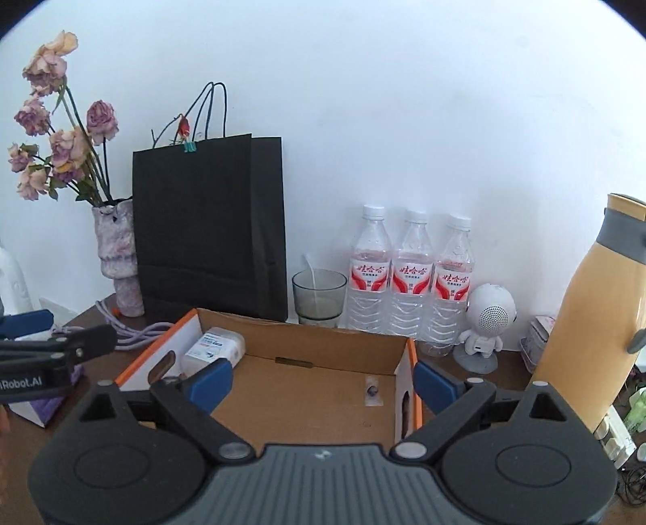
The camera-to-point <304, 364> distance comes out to 433 mm.
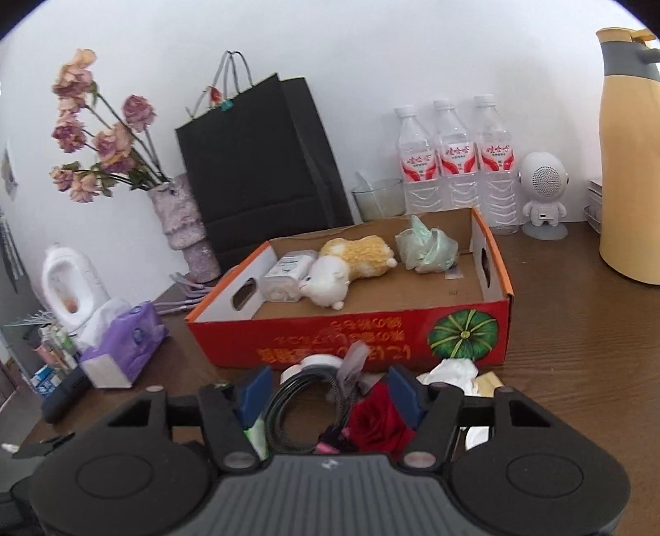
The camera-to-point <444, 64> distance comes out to 352 mm.
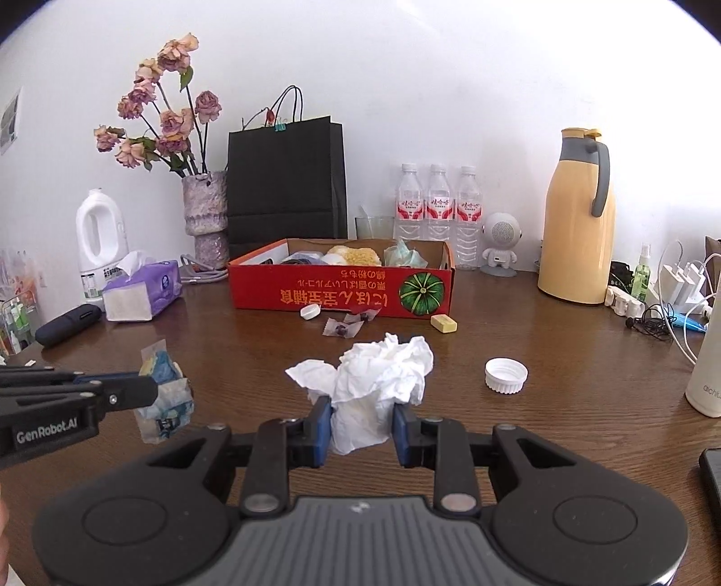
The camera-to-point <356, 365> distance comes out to 136 mm.
